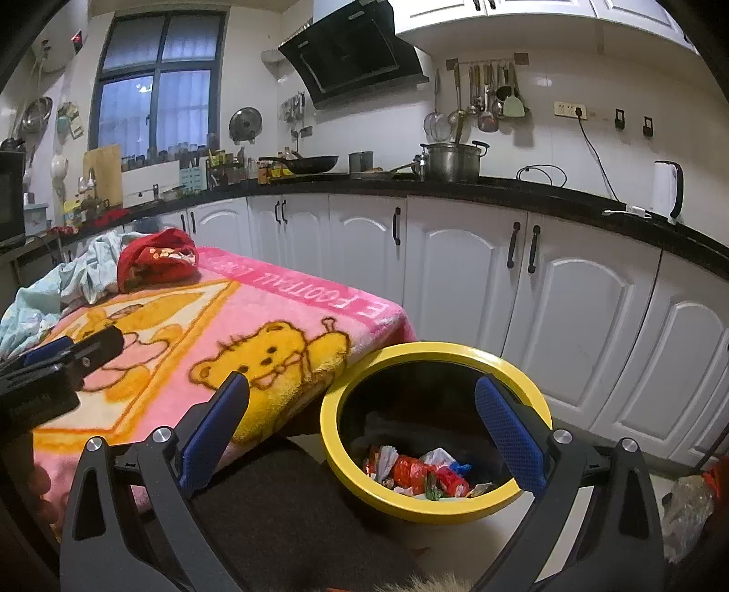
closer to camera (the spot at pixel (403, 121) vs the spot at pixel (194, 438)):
The spot at pixel (194, 438)
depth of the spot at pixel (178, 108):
151.6 cm
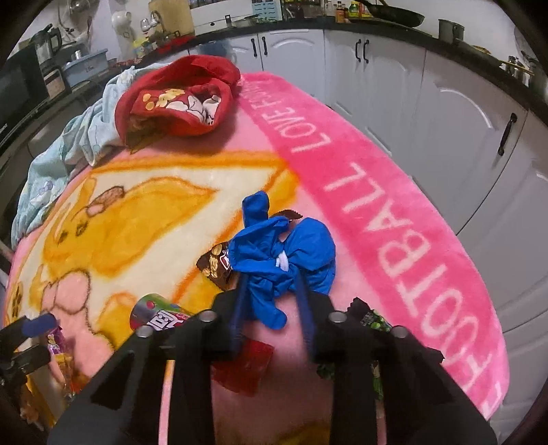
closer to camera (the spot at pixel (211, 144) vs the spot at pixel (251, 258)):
The spot at pixel (251, 258)
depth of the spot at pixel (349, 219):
16.2 cm
